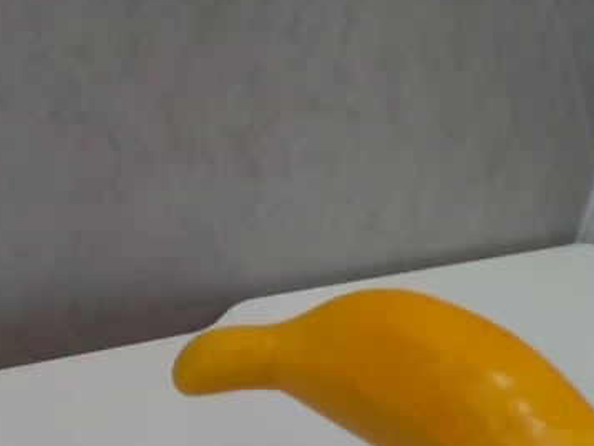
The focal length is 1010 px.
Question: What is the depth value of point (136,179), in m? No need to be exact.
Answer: Around 0.53 m.

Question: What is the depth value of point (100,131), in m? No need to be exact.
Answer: Around 0.50 m.

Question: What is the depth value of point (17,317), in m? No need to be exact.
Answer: Around 0.53 m.

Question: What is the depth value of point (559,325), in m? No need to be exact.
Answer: Around 0.68 m.

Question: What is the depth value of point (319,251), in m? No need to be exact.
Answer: Around 0.65 m.

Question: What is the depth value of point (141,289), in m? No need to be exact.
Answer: Around 0.57 m.

